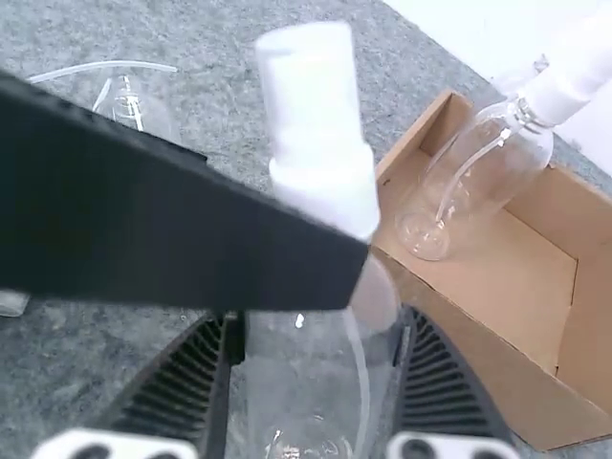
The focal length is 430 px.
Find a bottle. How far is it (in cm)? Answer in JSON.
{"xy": [500, 150], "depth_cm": 20.5}
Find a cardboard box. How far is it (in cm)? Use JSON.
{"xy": [521, 300], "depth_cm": 27.2}
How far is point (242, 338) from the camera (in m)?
0.127
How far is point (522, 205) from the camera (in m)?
0.311
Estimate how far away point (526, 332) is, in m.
0.258
